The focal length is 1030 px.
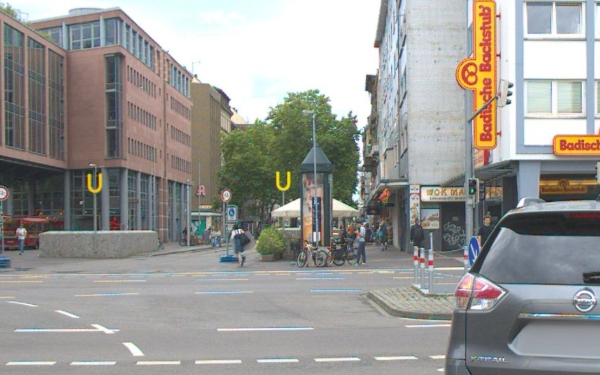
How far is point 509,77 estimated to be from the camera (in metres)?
38.3

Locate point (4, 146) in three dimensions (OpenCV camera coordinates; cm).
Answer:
(-2204, -290, 8050)

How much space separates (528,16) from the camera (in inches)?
1516

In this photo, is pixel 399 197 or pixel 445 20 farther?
pixel 399 197

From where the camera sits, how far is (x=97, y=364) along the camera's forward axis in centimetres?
1184

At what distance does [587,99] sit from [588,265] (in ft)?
106

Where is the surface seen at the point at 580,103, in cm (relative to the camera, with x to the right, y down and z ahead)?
(1058, -305, 3809)

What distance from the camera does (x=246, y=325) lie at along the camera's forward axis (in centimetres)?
1701

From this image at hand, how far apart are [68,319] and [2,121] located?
65282 mm

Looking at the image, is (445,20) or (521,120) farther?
(445,20)

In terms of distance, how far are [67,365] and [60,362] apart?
19 centimetres

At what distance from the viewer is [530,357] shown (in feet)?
17.5

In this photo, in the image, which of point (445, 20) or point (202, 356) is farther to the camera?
point (445, 20)

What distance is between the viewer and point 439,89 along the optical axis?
52.6 m

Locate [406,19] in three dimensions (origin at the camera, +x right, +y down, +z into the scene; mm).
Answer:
(5505, -8201, 52824)

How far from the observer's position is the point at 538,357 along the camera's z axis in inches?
210

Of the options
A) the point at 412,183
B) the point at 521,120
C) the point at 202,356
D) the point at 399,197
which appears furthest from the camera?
the point at 399,197

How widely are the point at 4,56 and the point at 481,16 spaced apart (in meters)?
50.1

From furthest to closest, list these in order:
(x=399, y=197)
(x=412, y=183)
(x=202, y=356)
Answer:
1. (x=399, y=197)
2. (x=412, y=183)
3. (x=202, y=356)

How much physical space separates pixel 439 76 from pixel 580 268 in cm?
4609

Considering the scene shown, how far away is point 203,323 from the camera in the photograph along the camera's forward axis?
17537mm

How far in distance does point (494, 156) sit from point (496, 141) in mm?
2251

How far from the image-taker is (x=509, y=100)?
3821 cm
